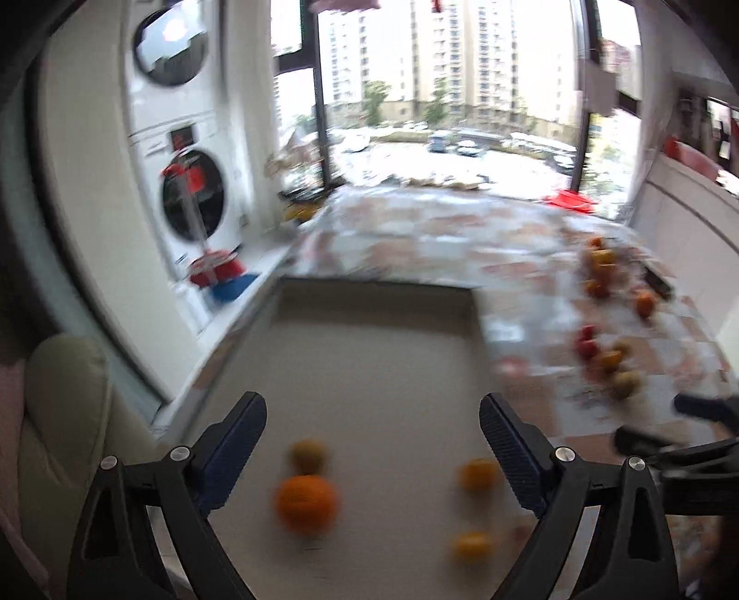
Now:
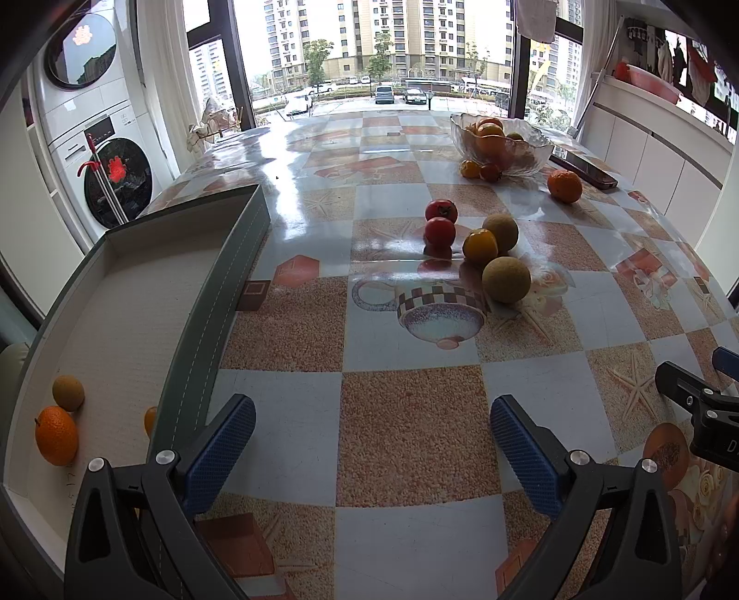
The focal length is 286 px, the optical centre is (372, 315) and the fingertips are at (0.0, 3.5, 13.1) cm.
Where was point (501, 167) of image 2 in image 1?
[607, 285]
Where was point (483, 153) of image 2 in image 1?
[595, 273]
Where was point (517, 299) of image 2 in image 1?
[628, 396]
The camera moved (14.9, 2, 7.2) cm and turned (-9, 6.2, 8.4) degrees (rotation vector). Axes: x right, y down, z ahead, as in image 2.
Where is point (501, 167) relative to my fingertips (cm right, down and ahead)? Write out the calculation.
In image 1: (607, 285)
Lens distortion: too large to triangulate
Depth ≈ 25.1 cm
Right of the camera ≈ 13.6 cm
Down from the camera ≈ -15.7 cm
Offset = (right, down, depth) - fingertips = (13.6, -15.7, 25.1) - (0.0, 3.5, 13.1) = (13.6, -19.2, 12.0) cm
If I closed now, would that point be between the fingertips? no
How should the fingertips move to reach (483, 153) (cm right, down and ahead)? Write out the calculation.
In image 1: (595, 273)
Lens distortion: too large to triangulate
Depth ≈ 24.7 cm
Right of the camera ≈ 11.5 cm
Down from the camera ≈ -16.9 cm
Offset = (right, down, depth) - fingertips = (11.5, -16.9, 24.7) - (0.0, 3.5, 13.1) = (11.5, -20.4, 11.6) cm
If I closed now, would that point be between the fingertips? no
